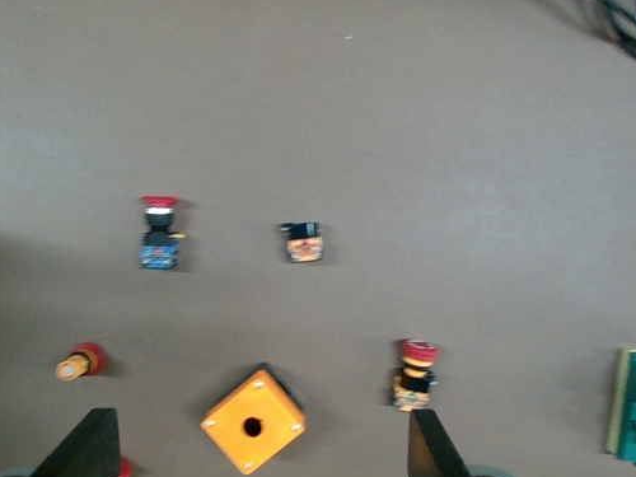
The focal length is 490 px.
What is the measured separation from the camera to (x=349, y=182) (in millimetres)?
548

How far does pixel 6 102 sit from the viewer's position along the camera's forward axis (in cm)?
54.1

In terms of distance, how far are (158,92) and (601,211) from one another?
50.6 cm

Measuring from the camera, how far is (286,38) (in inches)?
21.34

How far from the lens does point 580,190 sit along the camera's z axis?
1.807 ft

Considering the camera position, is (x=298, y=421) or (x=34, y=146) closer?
(x=298, y=421)

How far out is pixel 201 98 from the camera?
21.38 inches

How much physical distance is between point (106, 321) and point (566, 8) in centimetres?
61.3

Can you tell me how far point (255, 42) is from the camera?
0.542 meters

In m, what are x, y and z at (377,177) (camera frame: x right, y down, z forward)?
(0.065, -0.067, 0.548)

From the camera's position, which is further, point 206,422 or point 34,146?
point 34,146

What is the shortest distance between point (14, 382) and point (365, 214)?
0.446 metres

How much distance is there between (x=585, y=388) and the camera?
21.93 inches

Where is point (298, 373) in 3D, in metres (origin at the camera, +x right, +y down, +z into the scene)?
(-0.023, 0.153, 0.553)

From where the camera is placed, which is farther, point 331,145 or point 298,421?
point 331,145

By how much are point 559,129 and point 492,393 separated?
303 millimetres

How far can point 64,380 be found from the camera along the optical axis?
551mm

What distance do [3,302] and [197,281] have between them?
8.89 inches

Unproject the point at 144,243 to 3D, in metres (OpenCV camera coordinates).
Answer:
(-0.185, 0.006, 0.520)

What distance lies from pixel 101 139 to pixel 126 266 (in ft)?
0.472

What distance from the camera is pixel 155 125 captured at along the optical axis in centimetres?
54.3
